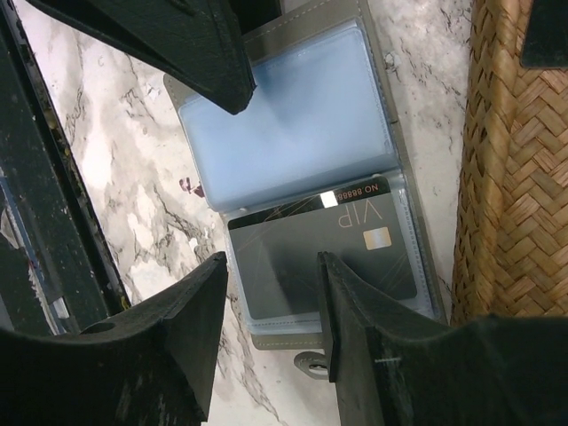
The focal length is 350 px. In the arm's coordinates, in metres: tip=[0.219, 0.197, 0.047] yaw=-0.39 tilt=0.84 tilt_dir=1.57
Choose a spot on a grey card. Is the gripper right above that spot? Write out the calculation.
Grey card: at (351, 221)
Where the gripper would land: (292, 250)
Error right in the image ≈ 0.029 m
Error up in the image ≈ 0.015 m
Image right, in the arm's axes = (cos(yaw), sin(yaw)) = (cos(-0.39), sin(-0.39)) = (0.925, -0.380)
Image up, in the arm's axes = (-sin(yaw), cos(yaw)) = (0.380, 0.925)
Move = error right × image right + error up × image up = 0.029 × (0.925, -0.380) + 0.015 × (0.380, 0.925) = (0.033, 0.003) m
Goal = tip + move = (0.219, 0.197) + (0.033, 0.003) = (0.252, 0.200) m
Length of the move = √(0.033² + 0.003²) = 0.033 m
Lined up (within 0.02 m)? 0.033 ≥ 0.02, so no
